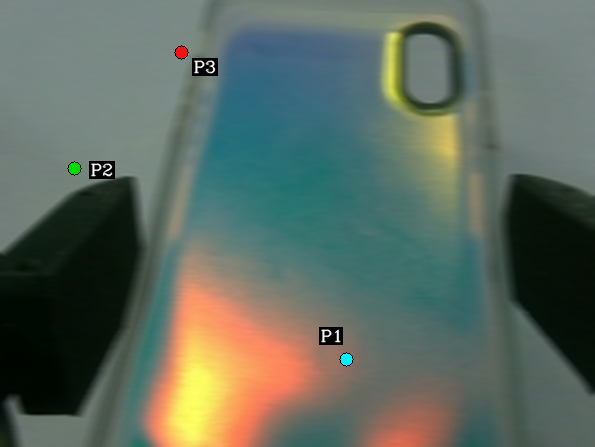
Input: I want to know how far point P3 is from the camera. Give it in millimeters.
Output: 210
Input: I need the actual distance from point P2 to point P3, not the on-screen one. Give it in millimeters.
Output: 71
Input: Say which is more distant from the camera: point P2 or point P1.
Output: point P2
